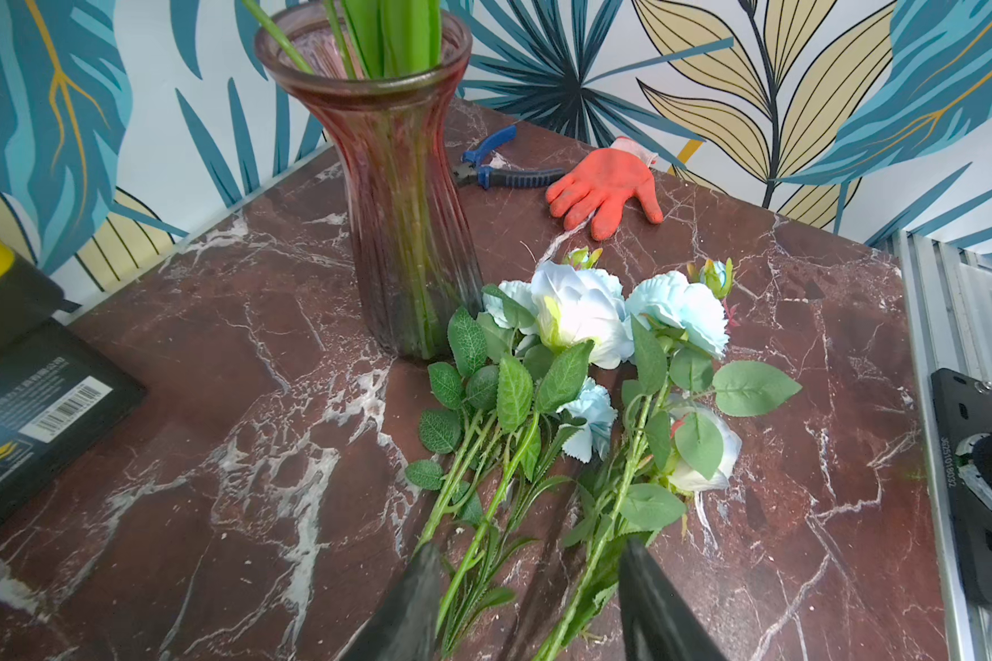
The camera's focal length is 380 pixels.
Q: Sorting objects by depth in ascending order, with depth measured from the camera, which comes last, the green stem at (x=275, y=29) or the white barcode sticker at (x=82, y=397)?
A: the white barcode sticker
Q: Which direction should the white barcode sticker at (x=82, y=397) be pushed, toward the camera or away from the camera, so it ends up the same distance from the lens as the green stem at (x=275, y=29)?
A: toward the camera
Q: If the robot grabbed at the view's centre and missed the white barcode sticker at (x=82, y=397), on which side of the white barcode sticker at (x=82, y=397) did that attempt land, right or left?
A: right
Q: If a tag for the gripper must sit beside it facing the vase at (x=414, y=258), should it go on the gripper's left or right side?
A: left
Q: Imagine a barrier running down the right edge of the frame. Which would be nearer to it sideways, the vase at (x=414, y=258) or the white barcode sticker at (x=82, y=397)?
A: the vase
